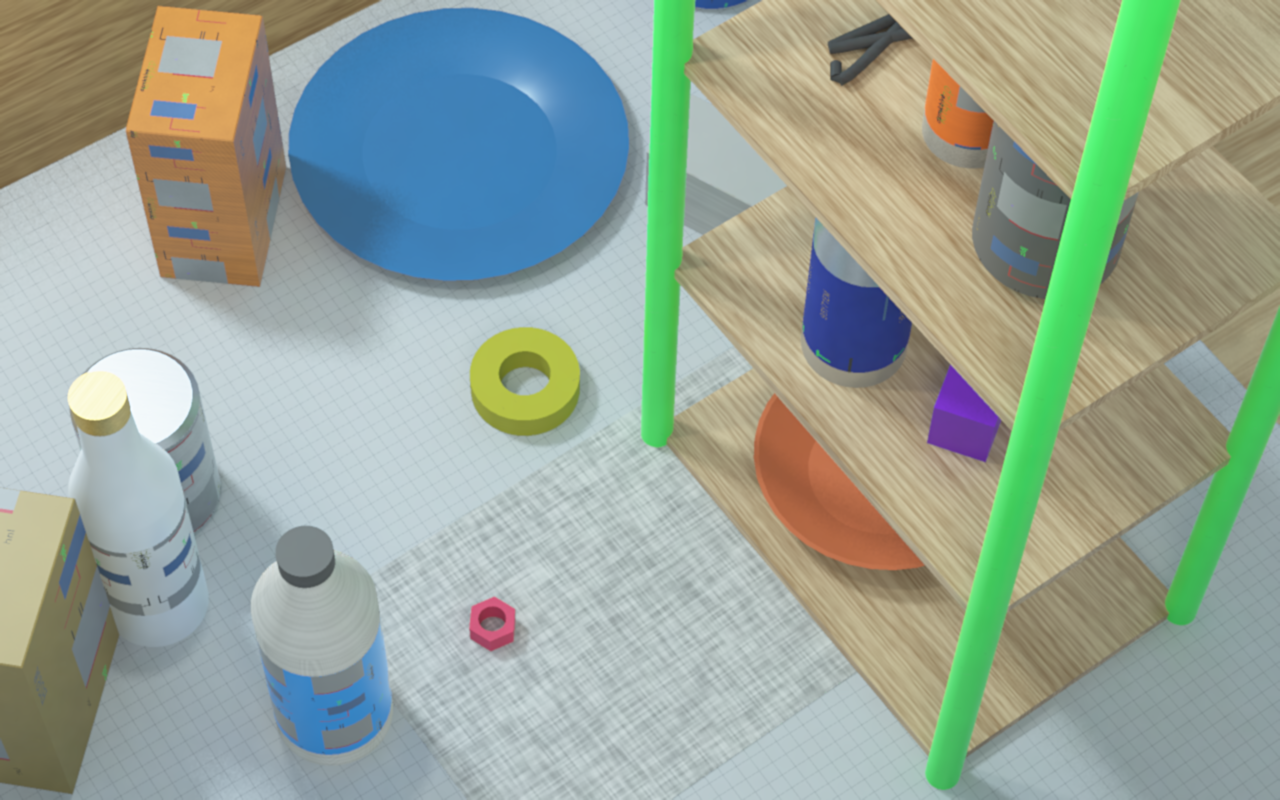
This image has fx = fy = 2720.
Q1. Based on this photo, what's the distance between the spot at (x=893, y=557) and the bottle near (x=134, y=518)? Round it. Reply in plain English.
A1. Straight line: 0.4 m.

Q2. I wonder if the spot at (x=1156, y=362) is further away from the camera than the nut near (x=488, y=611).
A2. no

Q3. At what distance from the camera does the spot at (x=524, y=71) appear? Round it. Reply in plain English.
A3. I'd say 1.8 m.

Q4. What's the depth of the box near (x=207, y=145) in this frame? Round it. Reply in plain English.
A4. 1.6 m from the camera.

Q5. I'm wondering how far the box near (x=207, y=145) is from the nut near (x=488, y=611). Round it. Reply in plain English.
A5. About 0.3 m, straight-line.

